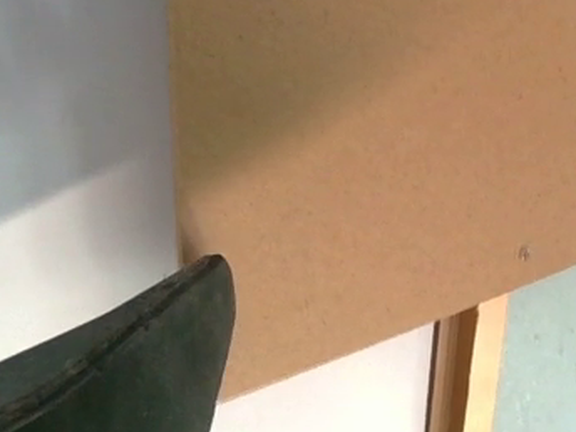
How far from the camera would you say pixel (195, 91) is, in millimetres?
169 millimetres.
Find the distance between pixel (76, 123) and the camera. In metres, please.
0.173 metres.
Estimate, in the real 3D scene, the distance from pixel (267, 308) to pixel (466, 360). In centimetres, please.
8.5 centimetres.
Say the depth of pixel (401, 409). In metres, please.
0.246 metres.
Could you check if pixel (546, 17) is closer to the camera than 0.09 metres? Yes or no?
No.
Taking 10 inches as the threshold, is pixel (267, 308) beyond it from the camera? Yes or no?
No.
